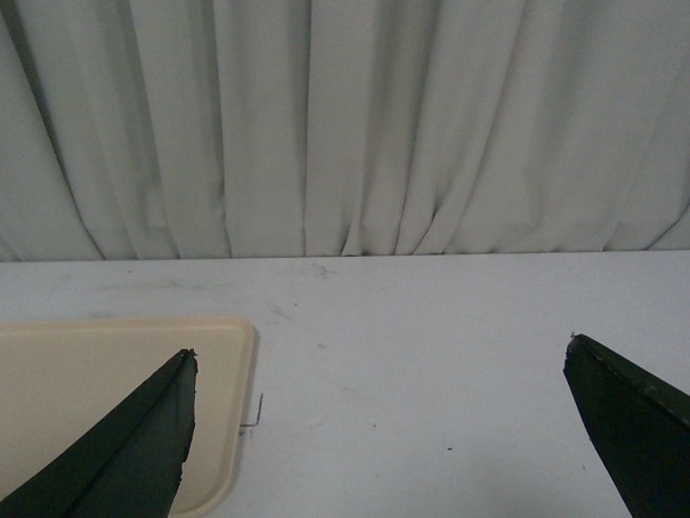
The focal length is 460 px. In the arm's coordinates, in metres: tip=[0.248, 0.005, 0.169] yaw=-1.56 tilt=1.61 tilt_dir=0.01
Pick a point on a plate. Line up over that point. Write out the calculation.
Plate: at (63, 393)
Spot straight below the gripper: below the picture
Offset right in the picture: about -0.260 m
Offset up in the picture: about 0.236 m
Picture right, in the arm's axes = (cos(yaw), sin(yaw)) = (cos(-1.56), sin(-1.56)) = (0.011, -1.000)
Picture up, in the arm's axes = (-sin(yaw), cos(yaw)) = (1.000, 0.011)
Move = offset right * picture right + offset up * picture up = -0.260 * (0.011, -1.000) + 0.236 * (1.000, 0.011) = (0.233, 0.263) m
Target = tip + move = (0.248, 0.005) + (0.233, 0.263) = (0.481, 0.268) m
Distance to move = sqrt(0.233^2 + 0.263^2) = 0.351 m
Lined up to begin with (within 0.02 m)? 0.351 >= 0.02, so no
